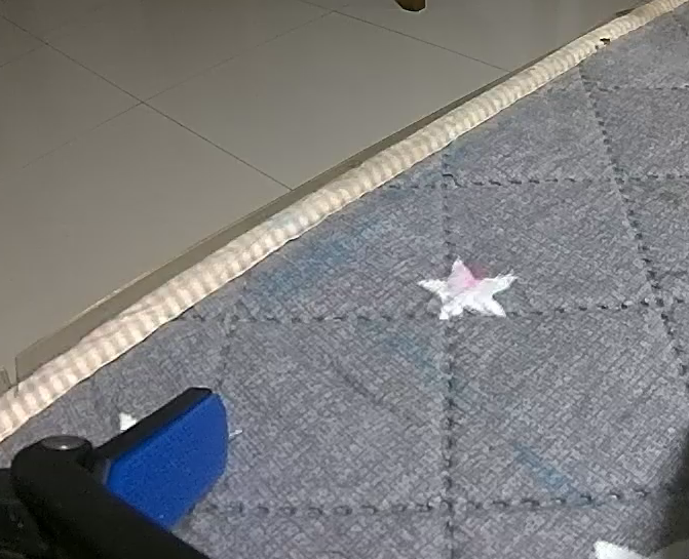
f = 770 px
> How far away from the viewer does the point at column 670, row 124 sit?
24.0 centimetres
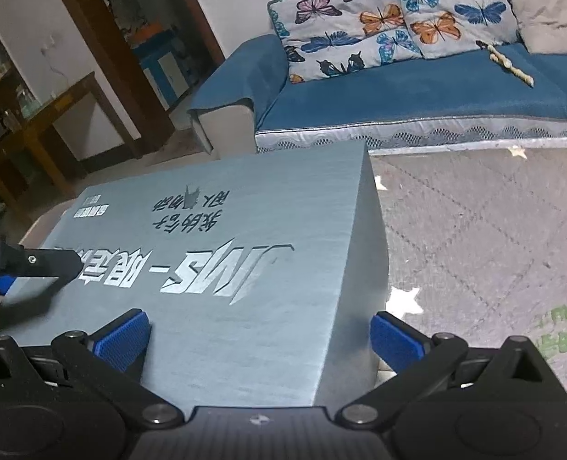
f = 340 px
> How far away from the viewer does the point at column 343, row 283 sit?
12.1 centimetres
